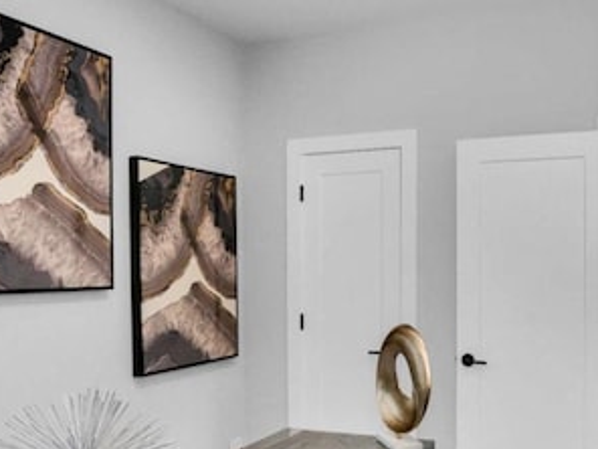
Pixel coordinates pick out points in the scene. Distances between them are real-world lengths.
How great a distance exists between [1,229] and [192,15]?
1.73 meters

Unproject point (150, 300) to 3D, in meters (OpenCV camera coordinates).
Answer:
(-0.72, 0.39, 3.58)

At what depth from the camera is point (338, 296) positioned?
4004mm

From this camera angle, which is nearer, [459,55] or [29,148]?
[29,148]

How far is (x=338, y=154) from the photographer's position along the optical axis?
4.07 meters

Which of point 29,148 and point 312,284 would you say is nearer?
point 29,148

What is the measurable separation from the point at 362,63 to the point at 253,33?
0.69 metres

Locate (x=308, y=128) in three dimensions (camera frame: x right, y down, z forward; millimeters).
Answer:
(76, -574, 4195)

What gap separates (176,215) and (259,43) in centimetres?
130

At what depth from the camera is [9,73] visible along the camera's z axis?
292cm

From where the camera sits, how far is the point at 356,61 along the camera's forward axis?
13.3ft

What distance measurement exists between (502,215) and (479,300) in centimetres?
46

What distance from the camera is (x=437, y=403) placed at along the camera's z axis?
12.2ft

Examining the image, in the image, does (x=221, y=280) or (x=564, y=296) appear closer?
(x=564, y=296)

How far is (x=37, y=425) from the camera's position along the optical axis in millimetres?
1119

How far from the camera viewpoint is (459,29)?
12.3ft

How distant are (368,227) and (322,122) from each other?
709mm

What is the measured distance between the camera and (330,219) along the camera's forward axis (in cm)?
406

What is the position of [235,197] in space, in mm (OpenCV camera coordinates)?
(-365, -160, 4325)

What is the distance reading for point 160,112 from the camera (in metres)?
3.77

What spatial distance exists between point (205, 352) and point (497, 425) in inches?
66.0
